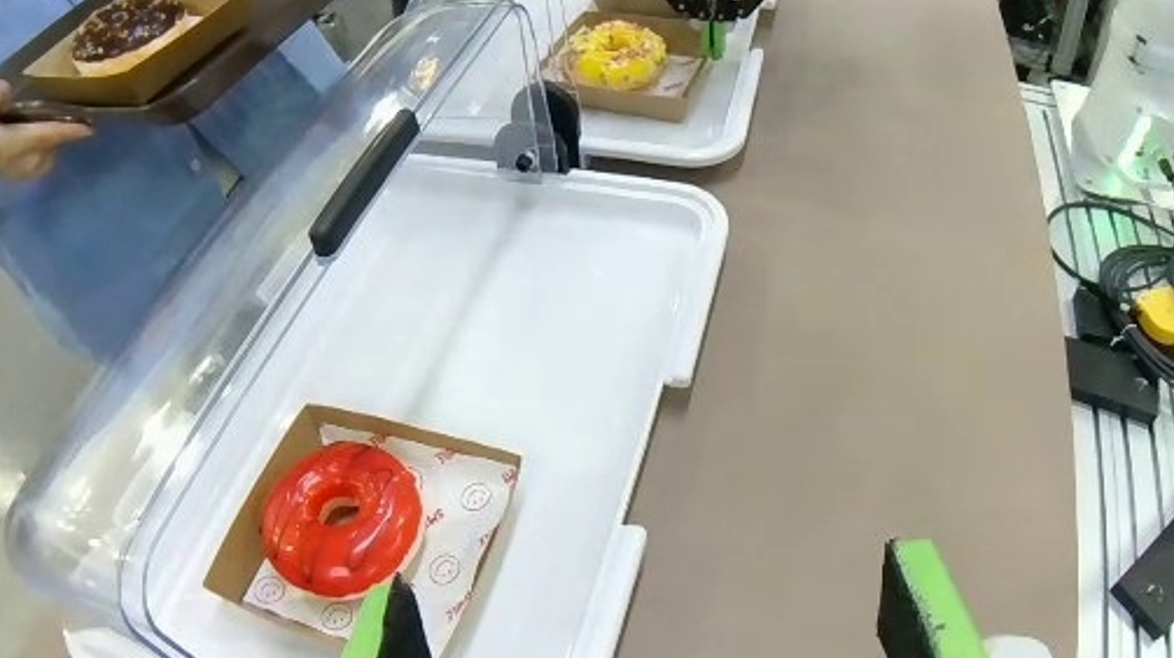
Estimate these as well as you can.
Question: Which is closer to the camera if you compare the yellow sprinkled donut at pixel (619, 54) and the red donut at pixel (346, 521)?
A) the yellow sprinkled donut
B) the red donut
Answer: B

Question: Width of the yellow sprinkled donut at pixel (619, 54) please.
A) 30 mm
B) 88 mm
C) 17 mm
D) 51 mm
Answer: B

